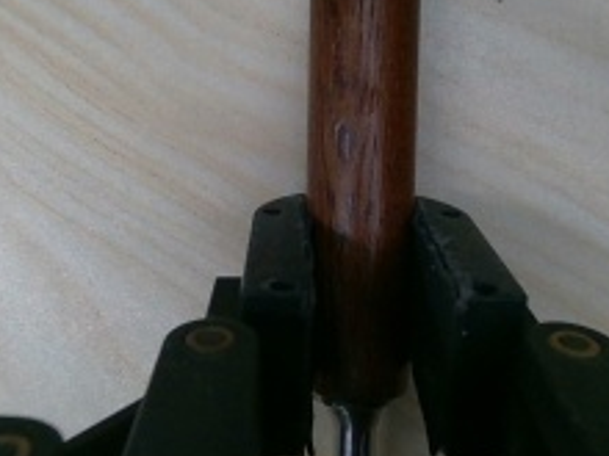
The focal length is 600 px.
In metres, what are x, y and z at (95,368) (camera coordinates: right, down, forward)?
(-0.039, 0.026, 0.113)

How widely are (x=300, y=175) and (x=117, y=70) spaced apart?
39 mm

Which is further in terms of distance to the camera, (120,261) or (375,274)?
(120,261)

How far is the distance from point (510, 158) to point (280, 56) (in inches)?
1.80

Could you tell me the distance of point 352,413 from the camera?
0.09 meters

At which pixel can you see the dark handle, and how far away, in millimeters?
(364, 76), 80 millimeters

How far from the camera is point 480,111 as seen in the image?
0.11m

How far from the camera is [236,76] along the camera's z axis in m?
0.11

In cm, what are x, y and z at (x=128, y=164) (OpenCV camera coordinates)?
(-3.2, -1.2, 11.0)

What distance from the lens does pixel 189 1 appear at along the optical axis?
0.11 m

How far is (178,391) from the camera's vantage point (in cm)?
6.1

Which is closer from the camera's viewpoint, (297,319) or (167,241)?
(297,319)

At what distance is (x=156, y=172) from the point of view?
0.360ft

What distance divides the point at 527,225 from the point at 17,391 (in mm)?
100

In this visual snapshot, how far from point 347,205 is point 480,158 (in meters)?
0.04

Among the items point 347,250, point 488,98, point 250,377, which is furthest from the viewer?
point 488,98

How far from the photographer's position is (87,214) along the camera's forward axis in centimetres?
11.1

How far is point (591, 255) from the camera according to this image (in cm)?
11.1
